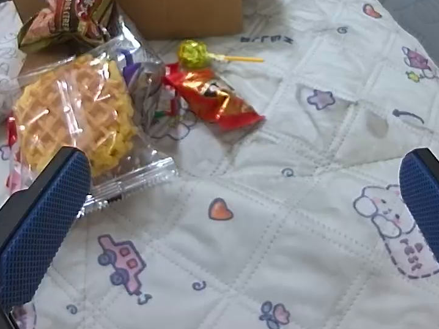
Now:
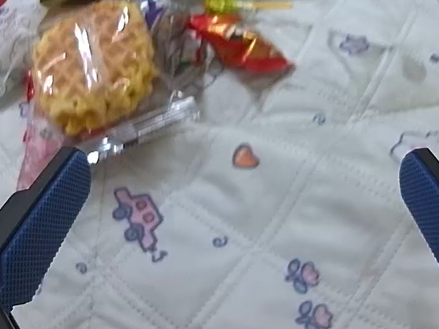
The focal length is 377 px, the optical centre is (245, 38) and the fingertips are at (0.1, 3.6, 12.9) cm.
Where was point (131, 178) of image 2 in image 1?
[114, 226]
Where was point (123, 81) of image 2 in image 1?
[105, 140]
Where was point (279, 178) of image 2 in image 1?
[251, 230]
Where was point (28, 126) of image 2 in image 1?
[11, 172]
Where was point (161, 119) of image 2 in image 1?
[142, 178]
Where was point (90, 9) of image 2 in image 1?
[70, 65]
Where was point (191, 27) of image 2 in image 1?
[167, 82]
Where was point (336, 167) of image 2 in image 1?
[303, 222]
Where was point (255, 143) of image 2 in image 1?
[229, 198]
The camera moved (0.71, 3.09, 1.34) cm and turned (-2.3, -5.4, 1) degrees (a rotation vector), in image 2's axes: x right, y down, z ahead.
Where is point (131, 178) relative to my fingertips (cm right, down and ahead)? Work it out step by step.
In image 1: (114, 226)
Lens distortion: too large to triangulate
Depth by eye ≈ 22.3 cm
Right of the camera ≈ -7.3 cm
Down from the camera ≈ 9.0 cm
Offset = (right, down, depth) - fingertips = (-7.3, 9.0, 22.3) - (0.1, 3.6, 12.9) = (-7.4, 5.4, 9.4) cm
Between the fingers? no
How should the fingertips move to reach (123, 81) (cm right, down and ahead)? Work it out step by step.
In image 1: (105, 140)
Lens distortion: too large to triangulate
Depth by eye ≈ 20.9 cm
Right of the camera ≈ -7.1 cm
Down from the camera ≈ 2.4 cm
Offset = (right, down, depth) - fingertips = (-7.1, 2.4, 20.9) - (0.1, 3.6, 12.9) = (-7.2, -1.2, 8.0) cm
Between the fingers? no
